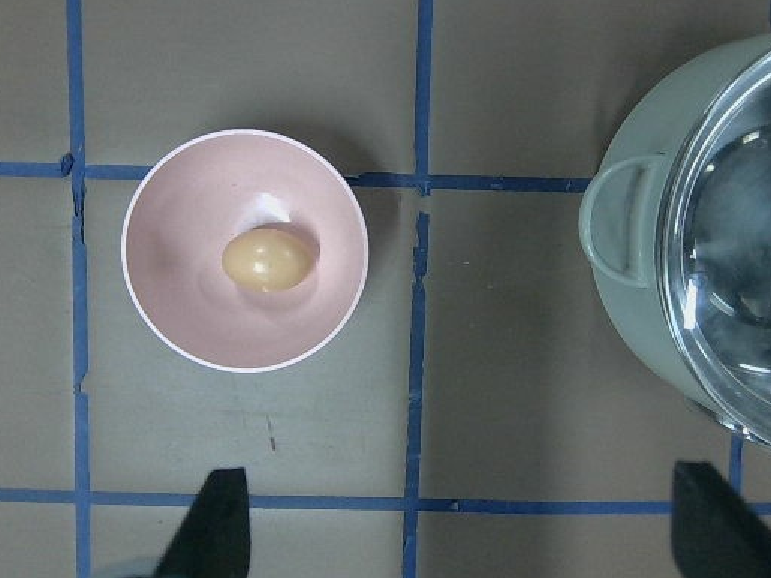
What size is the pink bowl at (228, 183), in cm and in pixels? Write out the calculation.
Actual size ≈ 14.9 cm
Opposite edges: (122, 251), (367, 251)
Size in the image = 367 - 122 = 245 px
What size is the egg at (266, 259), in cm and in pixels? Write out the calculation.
Actual size ≈ 5.9 cm
Opposite edges: (222, 259), (313, 259)
Size in the image = 313 - 222 = 91 px
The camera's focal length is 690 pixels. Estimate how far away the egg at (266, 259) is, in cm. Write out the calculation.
Depth = focal length * actual size / size in the image = 690 * 5.9 / 91 = 44.7 cm
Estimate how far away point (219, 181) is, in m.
0.467
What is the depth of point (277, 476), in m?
0.506
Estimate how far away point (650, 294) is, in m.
0.371
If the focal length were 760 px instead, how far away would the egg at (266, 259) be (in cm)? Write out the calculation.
Depth = focal length * actual size / size in the image = 760 * 5.9 / 91 = 49.3 cm
